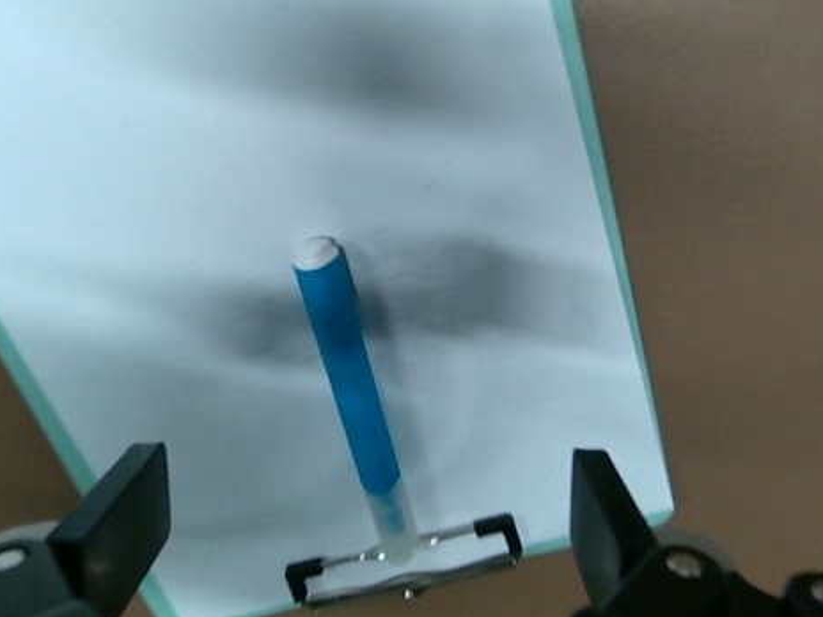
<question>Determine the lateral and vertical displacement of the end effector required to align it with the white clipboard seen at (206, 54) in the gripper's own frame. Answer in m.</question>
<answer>0.054 metres to the left and 0.103 metres up</answer>
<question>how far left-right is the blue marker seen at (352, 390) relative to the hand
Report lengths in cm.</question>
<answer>1.2 centimetres to the left</answer>
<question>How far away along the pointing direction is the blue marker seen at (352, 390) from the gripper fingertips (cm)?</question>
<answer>7.0 centimetres</answer>
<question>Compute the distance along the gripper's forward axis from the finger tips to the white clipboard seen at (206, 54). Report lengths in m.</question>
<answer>0.058 metres</answer>
